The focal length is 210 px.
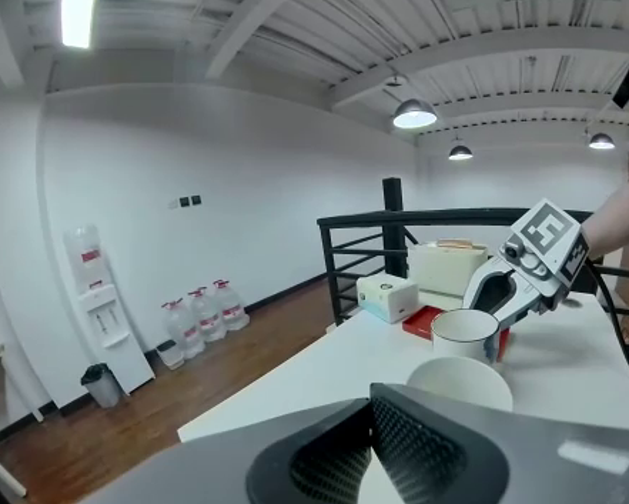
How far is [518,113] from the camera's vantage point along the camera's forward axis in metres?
2.657

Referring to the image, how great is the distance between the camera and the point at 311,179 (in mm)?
2990

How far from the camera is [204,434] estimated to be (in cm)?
24.1

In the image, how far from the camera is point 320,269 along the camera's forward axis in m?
3.171

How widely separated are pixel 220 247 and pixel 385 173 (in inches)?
124.96

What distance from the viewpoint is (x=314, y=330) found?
1961 millimetres

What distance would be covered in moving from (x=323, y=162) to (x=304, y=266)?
1.510 m

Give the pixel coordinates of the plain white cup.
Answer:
(458, 384)

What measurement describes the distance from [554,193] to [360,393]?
16.806 feet

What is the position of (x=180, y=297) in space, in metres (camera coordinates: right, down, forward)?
(-1.386, 0.424, 2.097)

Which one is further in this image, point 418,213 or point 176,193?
point 176,193

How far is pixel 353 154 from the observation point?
3407 mm

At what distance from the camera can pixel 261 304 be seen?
265.2 centimetres

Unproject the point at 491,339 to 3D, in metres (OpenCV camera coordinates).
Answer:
(0.181, 0.088, 0.163)

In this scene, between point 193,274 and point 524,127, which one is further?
point 524,127

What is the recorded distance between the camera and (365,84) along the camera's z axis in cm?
236.2

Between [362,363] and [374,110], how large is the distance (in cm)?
437.3

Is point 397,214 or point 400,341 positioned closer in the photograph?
point 400,341
